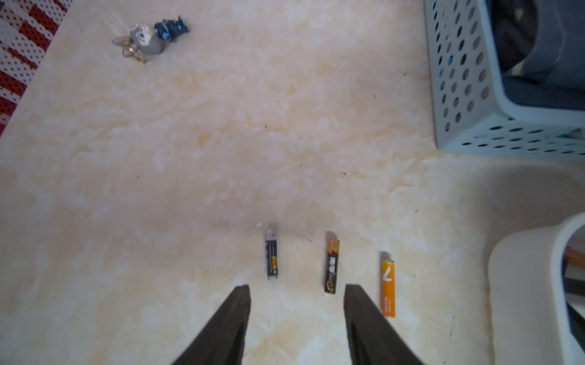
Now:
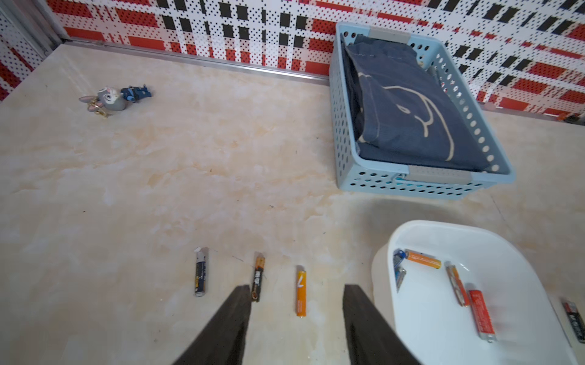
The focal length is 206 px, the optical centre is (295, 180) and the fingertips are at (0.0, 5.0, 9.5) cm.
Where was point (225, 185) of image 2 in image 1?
[284, 145]
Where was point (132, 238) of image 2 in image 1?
[188, 209]
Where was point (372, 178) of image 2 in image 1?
[507, 135]
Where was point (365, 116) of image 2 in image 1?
[539, 23]
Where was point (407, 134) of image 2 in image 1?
out of view
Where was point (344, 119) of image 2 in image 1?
[466, 37]
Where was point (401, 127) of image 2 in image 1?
out of view
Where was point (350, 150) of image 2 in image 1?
[488, 89]
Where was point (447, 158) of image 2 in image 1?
out of view
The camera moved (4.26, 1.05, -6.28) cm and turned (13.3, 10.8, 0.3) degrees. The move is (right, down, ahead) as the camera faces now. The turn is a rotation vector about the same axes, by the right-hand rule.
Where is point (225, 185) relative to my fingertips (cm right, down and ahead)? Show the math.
Match in image 1: (284, 145)
Lens distortion: small
Corrected for the turn = (284, 145) rotated by (-13.3, -10.8, -0.3) degrees = (244, 193)
Disparity in x = 244 - 225 = 19 px
Pixels from centre = 244 - 295 = -51 px
Depth = (focal length * move right - pixels from centre * move ahead) / disparity = (206 * 4.26 - (-51) * (-6.28)) / 19 = (877.56 - 320.28) / 19 = 557.28 / 19 = 29.3 cm
Right of the camera = (x - centre x) * depth / focal length = (225 - 295) * 29.3 / 206 = -10.0 cm
Down from the camera = (y - centre y) * depth / focal length = (185 - 180) * 29.3 / 206 = 0.7 cm
From the fingertips = (right, down, depth) - fingertips = (-10.0, 0.7, 29.3) - (0.0, 5.0, 9.5) = (-10.0, -4.3, 19.8) cm
Would the fingertips close on that exact spot? no
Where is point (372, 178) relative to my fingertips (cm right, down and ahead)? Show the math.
Match in image 1: (507, 135)
Lens distortion: small
Corrected for the turn = (507, 135) rotated by (-13.3, -10.8, -0.3) degrees = (436, 186)
Disparity in x = 436 - 372 = 64 px
Pixels from centre = 436 - 295 = 141 px
Depth = (focal length * move right - pixels from centre * move ahead) / disparity = (206 * 4.26 - 141 * (-6.28)) / 64 = (877.56 - (-885.48)) / 64 = 1763.04 / 64 = 27.5 cm
Right of the camera = (x - centre x) * depth / focal length = (372 - 295) * 27.5 / 206 = 10.3 cm
Down from the camera = (y - centre y) * depth / focal length = (178 - 180) * 27.5 / 206 = -0.3 cm
From the fingertips = (right, down, depth) - fingertips = (10.3, -0.3, 27.5) - (0.0, 5.0, 9.5) = (10.3, -5.3, 18.0) cm
Would the fingertips close on that exact spot? no
